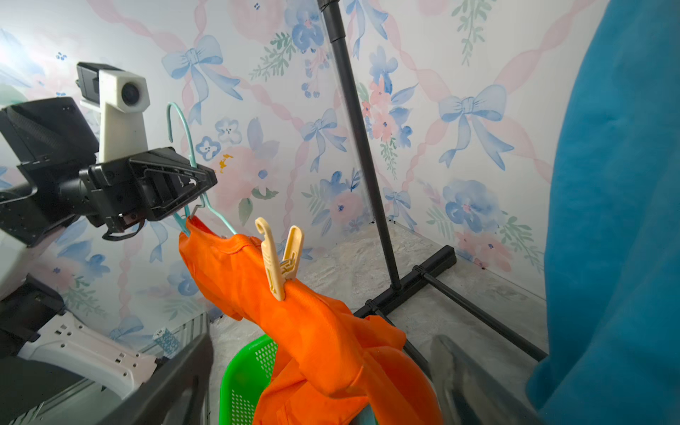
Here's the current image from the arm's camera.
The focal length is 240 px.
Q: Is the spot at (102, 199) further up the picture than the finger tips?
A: yes
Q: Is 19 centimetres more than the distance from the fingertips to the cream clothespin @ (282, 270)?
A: yes
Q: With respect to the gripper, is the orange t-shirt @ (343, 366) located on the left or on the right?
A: right
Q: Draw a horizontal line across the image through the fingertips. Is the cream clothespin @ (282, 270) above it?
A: yes
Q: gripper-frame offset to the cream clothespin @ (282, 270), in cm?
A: 3.4 centimetres to the left, 3.0 centimetres down, 8.2 centimetres forward
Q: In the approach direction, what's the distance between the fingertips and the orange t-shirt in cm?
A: about 2.8 centimetres
